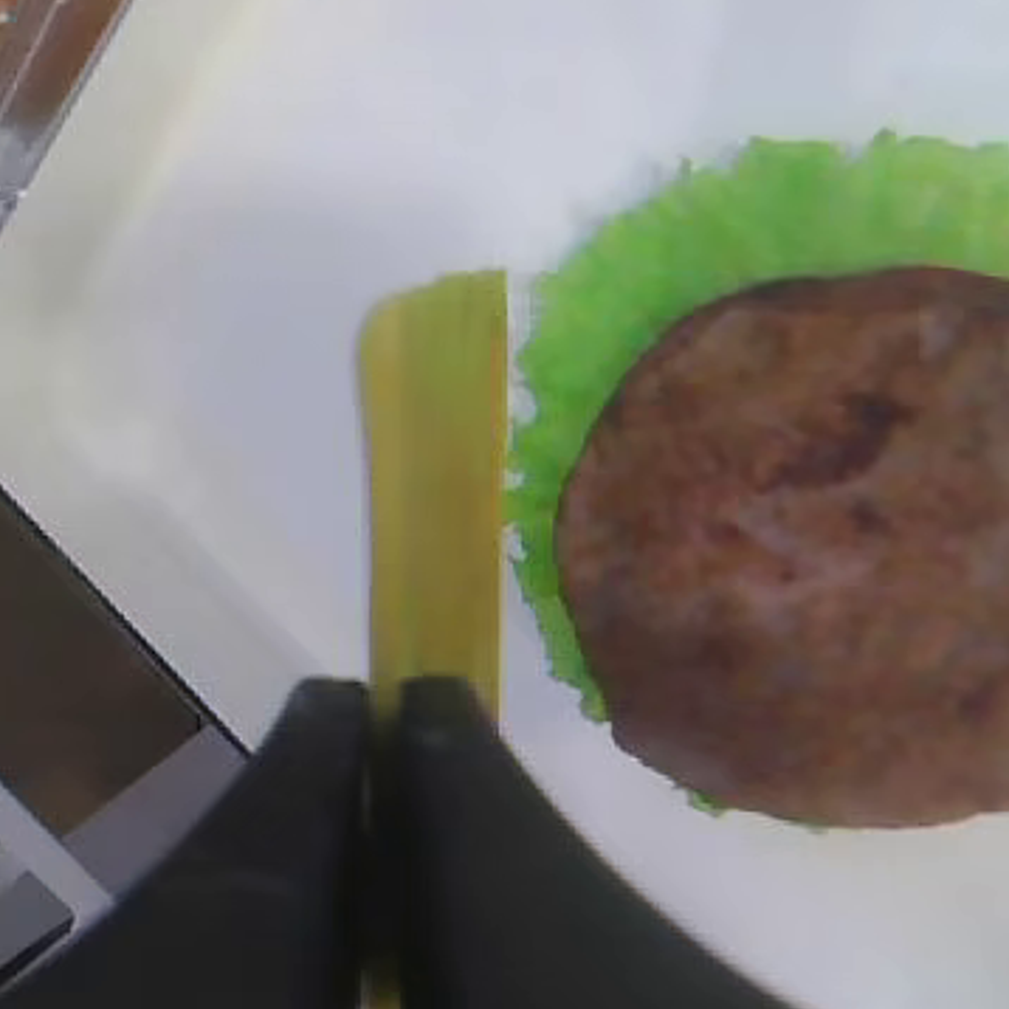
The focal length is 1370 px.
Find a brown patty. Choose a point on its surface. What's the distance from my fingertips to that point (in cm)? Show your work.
Where the fingertips would meet: pixel (379, 780), depth ≈ 12.2 cm
Brown patty: pixel (863, 548), depth ≈ 21.2 cm
Ahead = object depth - fingertip depth = 21.2 - 12.2 = 9.0 cm
Right of the fingertips ≈ 7.4 cm
Down from the fingertips ≈ -1.8 cm
Distance = √(ahead² + right² + down²) = √(9.0² + 7.4² + (-1.8)²) = 11.8 cm
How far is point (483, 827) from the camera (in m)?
0.089
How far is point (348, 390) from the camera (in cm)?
30.2
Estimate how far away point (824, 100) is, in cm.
25.5
